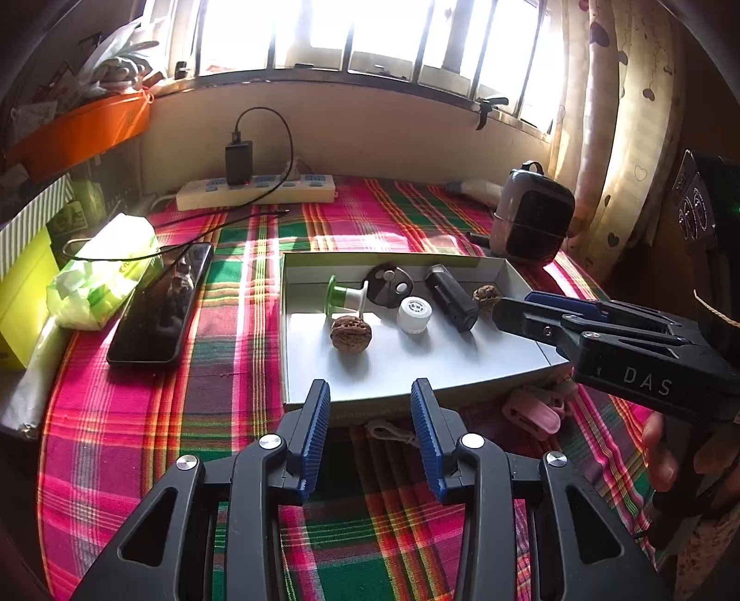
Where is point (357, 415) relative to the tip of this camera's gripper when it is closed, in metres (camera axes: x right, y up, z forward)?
(-0.006, -0.024, 0.029)

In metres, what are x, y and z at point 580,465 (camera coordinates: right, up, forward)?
(0.171, -0.122, 0.159)

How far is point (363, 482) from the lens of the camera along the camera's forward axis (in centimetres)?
14.6

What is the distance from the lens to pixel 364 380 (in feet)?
0.642

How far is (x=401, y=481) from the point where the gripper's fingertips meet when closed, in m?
0.070

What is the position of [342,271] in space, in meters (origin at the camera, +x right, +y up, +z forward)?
(-0.024, 0.040, 0.260)

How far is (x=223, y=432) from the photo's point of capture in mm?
151

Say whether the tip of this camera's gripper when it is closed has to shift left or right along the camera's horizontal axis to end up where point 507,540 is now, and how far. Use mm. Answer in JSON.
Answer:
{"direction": "right", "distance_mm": 29}

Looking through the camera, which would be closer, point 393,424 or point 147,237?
point 393,424

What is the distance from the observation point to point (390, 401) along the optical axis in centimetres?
15.3

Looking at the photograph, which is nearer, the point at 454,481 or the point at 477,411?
the point at 454,481

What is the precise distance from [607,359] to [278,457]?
0.112 meters

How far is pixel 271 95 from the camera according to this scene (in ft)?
1.204

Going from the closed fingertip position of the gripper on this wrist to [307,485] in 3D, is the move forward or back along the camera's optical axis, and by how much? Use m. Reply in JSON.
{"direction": "back", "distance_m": 0.061}

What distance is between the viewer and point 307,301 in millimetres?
242

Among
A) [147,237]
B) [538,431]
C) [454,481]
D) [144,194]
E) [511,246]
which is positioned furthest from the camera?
[144,194]

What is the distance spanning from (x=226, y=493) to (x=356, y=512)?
0.097 m

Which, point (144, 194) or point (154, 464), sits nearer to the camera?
point (154, 464)

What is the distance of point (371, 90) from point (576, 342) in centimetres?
53.3

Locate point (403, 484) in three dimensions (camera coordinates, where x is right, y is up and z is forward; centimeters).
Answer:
(2.1, -10.1, 14.7)

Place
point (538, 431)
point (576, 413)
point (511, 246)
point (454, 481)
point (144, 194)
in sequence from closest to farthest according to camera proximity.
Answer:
point (454, 481)
point (538, 431)
point (576, 413)
point (511, 246)
point (144, 194)

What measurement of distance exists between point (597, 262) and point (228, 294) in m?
1.067

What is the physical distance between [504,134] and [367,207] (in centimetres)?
41.2

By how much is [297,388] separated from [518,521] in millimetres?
176

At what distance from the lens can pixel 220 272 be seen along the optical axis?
0.836ft

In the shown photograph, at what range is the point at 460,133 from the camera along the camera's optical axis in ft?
1.619

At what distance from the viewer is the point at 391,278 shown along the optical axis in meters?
0.245
